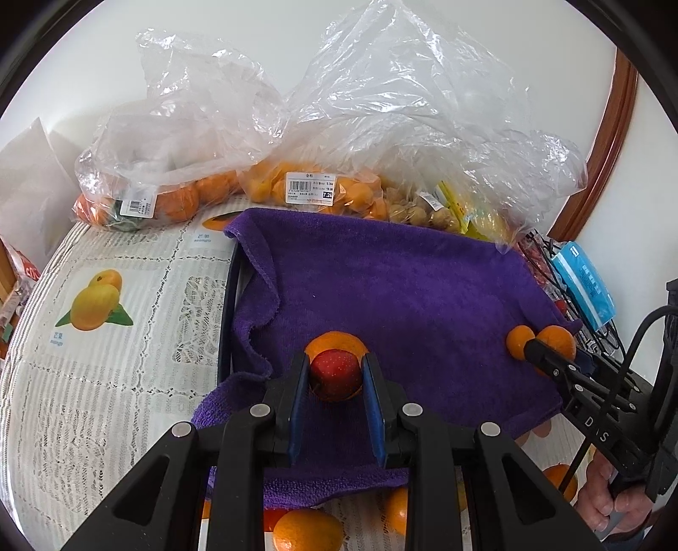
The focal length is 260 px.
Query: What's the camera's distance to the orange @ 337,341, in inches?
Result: 5.7in.
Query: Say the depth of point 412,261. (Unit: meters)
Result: 0.267m.
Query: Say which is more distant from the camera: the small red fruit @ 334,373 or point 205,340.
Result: Point 205,340.
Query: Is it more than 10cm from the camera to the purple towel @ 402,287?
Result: Yes.
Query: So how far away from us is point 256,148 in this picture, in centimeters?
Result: 15.2cm.
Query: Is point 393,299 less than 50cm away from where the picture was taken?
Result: Yes.
